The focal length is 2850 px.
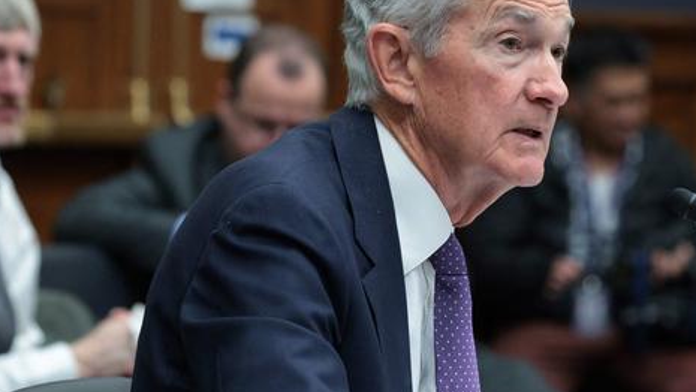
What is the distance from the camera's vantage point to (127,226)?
7130 mm

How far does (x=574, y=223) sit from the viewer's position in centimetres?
841

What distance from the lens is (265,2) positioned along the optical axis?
10.2 meters

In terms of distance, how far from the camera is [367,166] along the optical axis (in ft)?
10.6

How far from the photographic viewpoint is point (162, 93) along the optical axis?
9771 mm

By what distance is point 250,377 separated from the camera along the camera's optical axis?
2.78m

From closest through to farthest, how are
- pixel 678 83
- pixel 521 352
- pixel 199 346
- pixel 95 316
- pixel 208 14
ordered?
1. pixel 199 346
2. pixel 95 316
3. pixel 521 352
4. pixel 208 14
5. pixel 678 83

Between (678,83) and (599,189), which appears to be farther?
(678,83)

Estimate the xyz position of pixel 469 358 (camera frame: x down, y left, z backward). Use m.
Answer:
(0.19, -0.14, -3.37)

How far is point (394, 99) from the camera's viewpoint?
11.1 ft

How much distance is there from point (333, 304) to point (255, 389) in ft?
0.74

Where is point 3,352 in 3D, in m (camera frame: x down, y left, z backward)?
(0.32, 0.71, -5.89)

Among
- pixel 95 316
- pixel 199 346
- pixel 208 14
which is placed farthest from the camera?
pixel 208 14

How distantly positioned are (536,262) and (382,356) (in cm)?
517

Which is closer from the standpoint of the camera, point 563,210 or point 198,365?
point 198,365

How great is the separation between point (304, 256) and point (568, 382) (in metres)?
5.45

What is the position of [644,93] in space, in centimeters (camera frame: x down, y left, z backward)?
(-32, -94, -899)

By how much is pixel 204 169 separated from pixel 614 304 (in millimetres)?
1434

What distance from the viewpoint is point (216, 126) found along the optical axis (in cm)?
775

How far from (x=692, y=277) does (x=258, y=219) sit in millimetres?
5643

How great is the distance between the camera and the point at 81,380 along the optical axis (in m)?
3.54

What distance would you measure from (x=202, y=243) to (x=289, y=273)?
0.15 m
